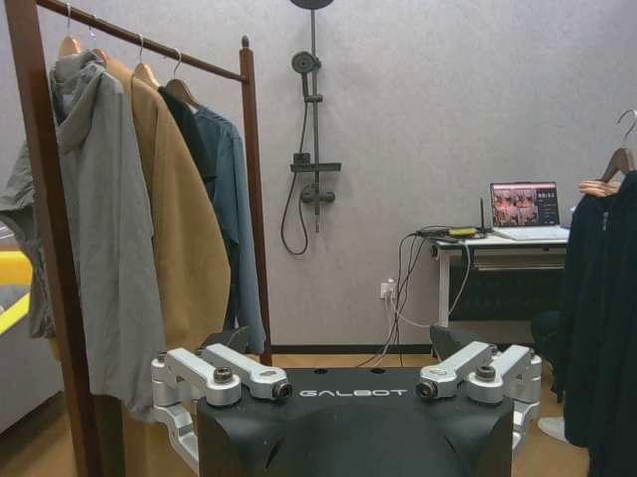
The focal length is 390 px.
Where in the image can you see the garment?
(604, 318)

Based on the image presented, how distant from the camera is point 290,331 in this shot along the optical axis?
2339mm

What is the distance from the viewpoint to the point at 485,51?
6.663ft

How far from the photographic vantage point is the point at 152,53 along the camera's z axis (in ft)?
6.935

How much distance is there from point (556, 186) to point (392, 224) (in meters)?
0.843

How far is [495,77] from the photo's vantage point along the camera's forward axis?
2.047m

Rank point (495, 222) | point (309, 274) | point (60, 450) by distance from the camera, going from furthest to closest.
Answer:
point (309, 274)
point (495, 222)
point (60, 450)

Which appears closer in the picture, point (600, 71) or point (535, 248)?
point (535, 248)

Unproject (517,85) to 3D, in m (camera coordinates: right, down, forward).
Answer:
(1.033, -0.835, 2.047)

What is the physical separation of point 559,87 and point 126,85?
2.130 metres

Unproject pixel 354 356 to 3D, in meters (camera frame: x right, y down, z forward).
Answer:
(0.201, 0.658, 2.302)

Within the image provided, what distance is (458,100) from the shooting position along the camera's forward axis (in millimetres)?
2078

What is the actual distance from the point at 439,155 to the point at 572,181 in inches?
28.27

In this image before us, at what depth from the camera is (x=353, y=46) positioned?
2.071 m

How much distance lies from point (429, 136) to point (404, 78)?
1.106 ft

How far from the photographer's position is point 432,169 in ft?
7.027

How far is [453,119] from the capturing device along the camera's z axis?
2.095 m

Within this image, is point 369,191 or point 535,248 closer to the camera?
point 535,248
